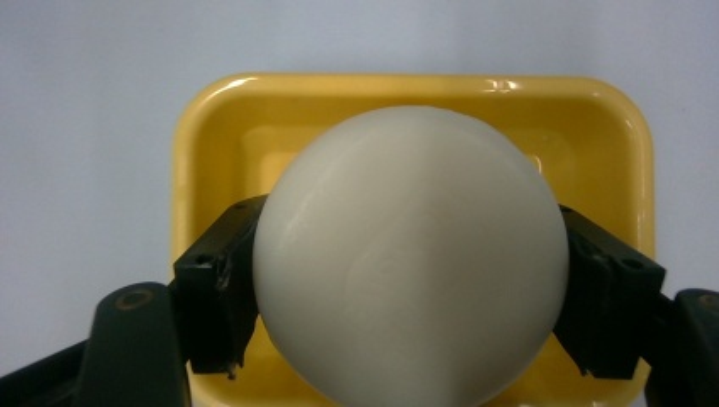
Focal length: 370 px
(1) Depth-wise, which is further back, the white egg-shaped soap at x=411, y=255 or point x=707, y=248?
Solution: Point x=707, y=248
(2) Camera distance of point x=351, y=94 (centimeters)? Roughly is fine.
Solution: 10 cm
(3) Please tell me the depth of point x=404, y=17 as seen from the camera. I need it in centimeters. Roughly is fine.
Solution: 14 cm
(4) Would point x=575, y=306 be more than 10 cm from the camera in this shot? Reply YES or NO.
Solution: NO
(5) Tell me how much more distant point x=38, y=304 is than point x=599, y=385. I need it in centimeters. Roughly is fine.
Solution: 4 cm
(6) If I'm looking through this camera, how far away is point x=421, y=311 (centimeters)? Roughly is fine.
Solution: 6 cm
